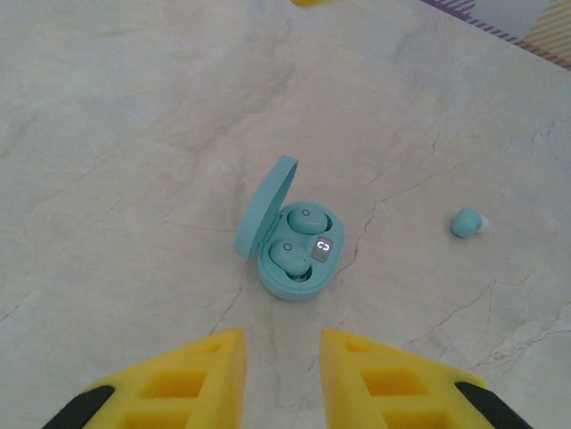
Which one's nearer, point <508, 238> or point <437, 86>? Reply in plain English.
Point <508, 238> is closer.
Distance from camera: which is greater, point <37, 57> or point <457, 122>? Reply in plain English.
Point <457, 122> sits farther back.
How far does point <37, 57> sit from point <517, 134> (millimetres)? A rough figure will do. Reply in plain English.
About 417 millimeters apart.
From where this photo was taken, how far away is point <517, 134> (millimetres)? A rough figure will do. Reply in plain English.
About 325 millimeters from the camera.
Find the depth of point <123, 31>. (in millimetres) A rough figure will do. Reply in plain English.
314 millimeters from the camera.
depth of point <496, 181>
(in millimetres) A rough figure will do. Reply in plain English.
About 275 millimeters.
